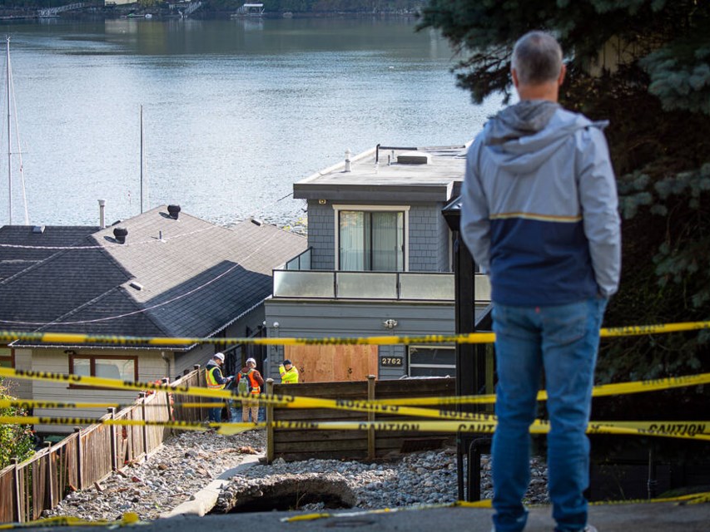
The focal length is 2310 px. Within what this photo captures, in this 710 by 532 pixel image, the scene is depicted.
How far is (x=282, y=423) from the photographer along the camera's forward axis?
11.9 m

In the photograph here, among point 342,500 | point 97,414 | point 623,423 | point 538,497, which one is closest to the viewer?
point 623,423

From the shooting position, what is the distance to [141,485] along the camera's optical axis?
36.7 meters

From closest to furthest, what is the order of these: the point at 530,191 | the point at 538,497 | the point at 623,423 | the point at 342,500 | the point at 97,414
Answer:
the point at 530,191 → the point at 623,423 → the point at 538,497 → the point at 342,500 → the point at 97,414

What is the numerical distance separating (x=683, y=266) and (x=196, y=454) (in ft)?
86.4

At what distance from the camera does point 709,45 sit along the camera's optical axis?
48.3 ft

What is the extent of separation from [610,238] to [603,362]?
708cm

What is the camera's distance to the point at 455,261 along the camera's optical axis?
65.3ft

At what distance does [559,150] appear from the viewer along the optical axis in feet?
30.9

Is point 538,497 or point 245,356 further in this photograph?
point 245,356

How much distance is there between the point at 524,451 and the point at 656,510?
2274 mm

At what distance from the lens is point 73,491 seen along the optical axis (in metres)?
35.0

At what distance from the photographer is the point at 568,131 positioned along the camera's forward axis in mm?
9418

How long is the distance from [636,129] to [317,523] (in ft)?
17.5

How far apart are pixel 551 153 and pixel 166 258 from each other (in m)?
58.7

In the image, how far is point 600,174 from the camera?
368 inches

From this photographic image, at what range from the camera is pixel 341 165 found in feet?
197

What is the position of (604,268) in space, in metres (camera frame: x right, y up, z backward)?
(1.03, -0.01, -9.51)

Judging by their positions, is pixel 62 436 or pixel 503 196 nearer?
pixel 503 196

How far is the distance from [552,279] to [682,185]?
528 cm

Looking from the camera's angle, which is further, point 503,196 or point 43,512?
point 43,512

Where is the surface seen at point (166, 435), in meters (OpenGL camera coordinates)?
(-3.55, -3.18, -43.42)

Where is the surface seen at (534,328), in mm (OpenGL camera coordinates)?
(757, -264, -9746)
